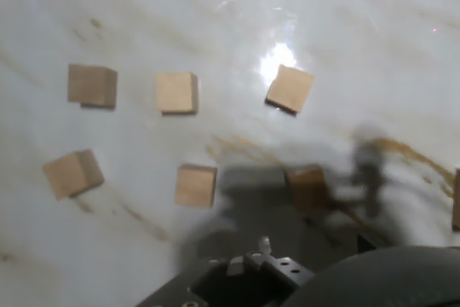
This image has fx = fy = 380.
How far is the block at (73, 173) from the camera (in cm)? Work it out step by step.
True size ≈ 3.2 cm
Edges: (65, 155), (81, 192)
Size in pixels = √((81 - 65)² + (192 - 155)²) = 40 px
Depth = focal length × true size / size in pixels = 380 × 3.2 / 40 = 30.4 cm
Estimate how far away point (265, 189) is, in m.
0.34
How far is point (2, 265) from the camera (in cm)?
34.9
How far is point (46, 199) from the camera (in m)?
0.34
